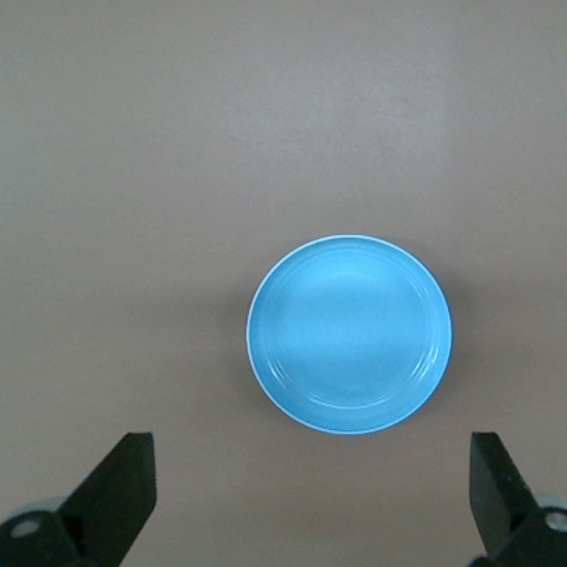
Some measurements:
The gripper's remaining advance to be level with the blue plate near (347, 318) is 36.6 cm.
In the left-right direction, the blue plate near (347, 318) is displaced from the claw by 1.0 cm to the right.
